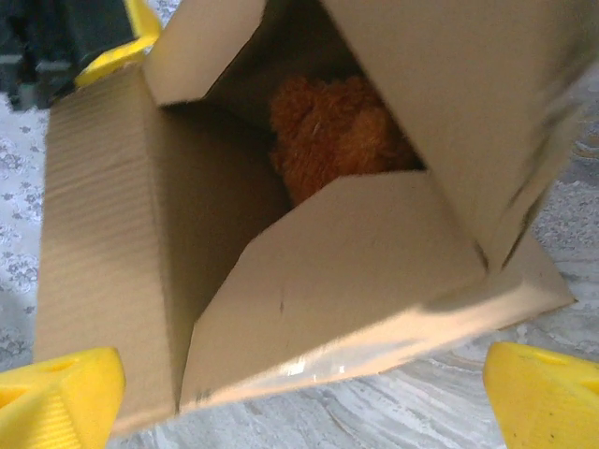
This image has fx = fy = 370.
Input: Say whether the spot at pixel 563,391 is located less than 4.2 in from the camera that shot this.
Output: Yes
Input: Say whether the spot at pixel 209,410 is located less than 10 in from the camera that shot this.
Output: No
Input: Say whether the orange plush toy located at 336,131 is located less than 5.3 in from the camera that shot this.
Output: No
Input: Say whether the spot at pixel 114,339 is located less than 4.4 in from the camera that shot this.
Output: No
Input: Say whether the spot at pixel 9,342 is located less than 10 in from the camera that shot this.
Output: No
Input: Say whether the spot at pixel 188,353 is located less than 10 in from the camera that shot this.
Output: Yes
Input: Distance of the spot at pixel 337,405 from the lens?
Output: 11.1 in
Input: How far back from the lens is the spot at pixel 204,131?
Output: 10.4 in
